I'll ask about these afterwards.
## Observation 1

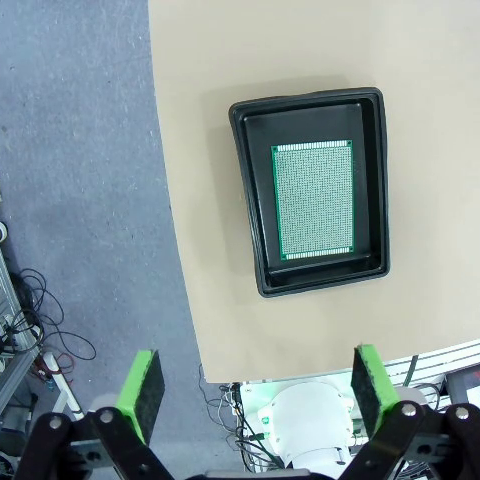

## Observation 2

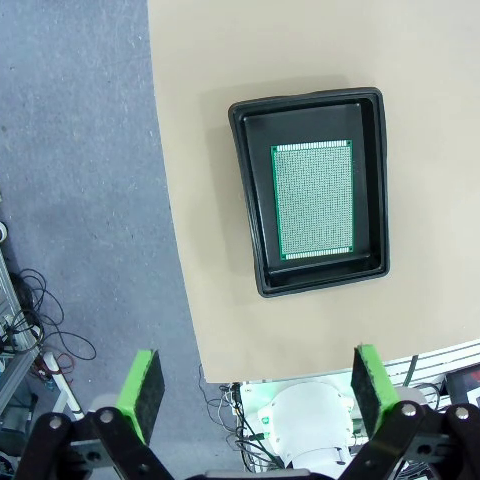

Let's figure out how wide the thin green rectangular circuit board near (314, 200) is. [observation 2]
about 78 mm
